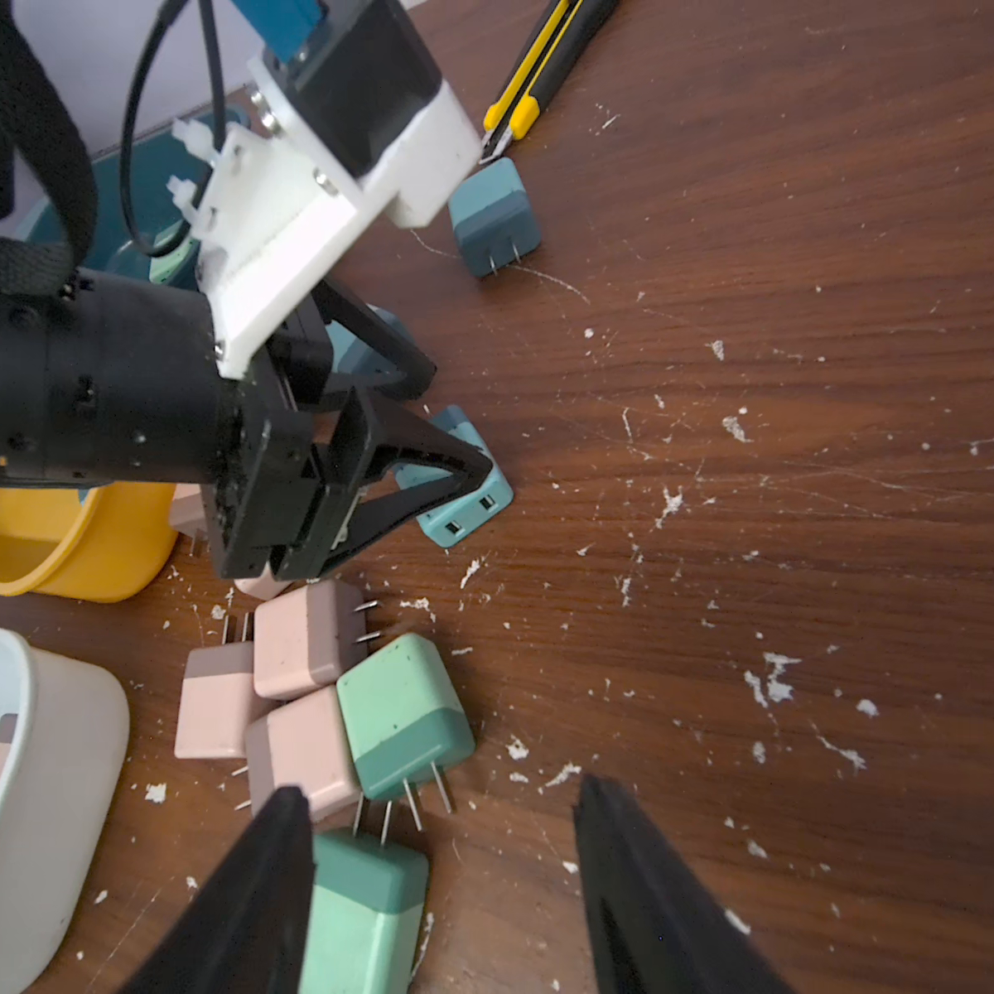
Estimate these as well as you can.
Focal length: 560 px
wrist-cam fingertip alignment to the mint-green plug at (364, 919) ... Left: 0.022 m / down: 0.117 m.
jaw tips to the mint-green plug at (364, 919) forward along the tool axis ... 0.048 m.
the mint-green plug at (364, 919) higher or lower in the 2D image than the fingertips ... Lower.
